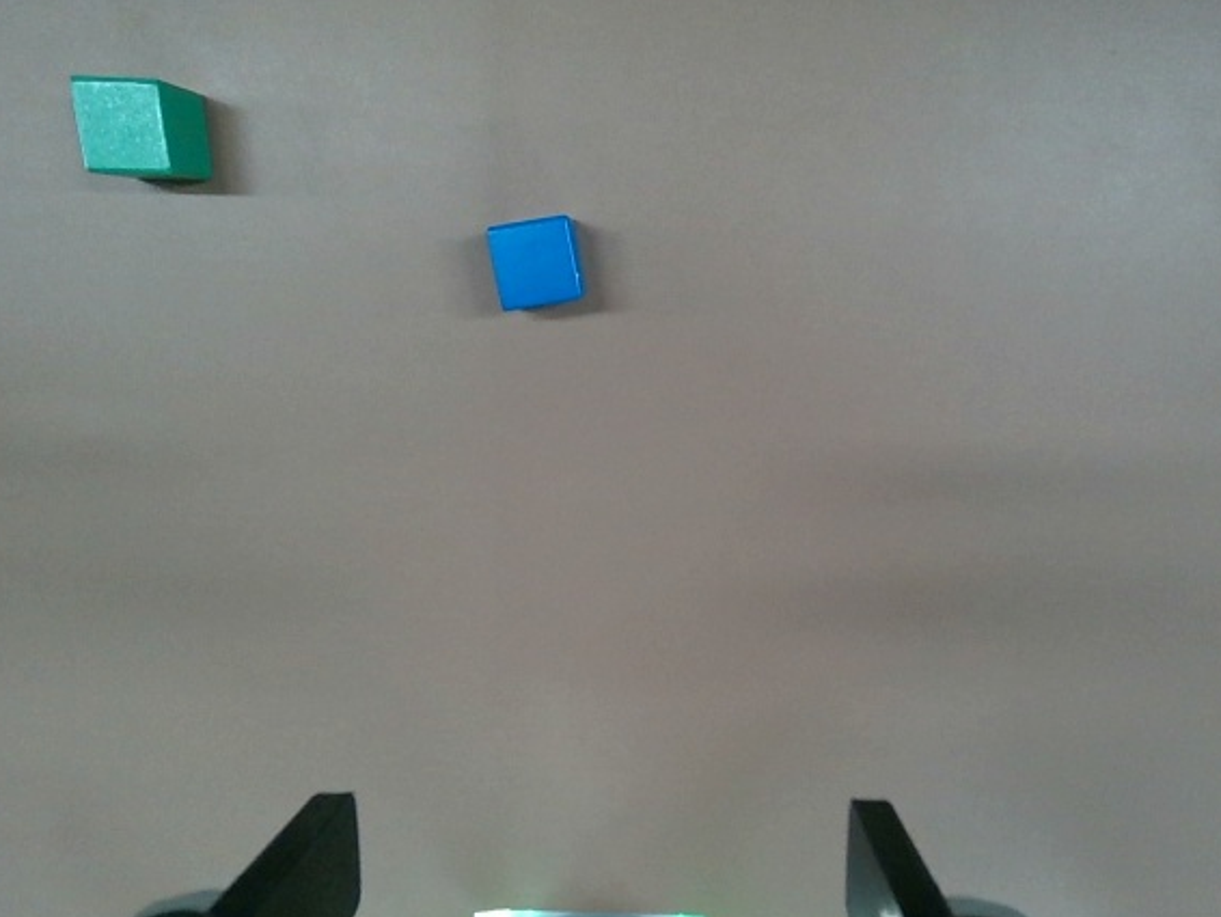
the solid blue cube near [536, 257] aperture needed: 0.049 m
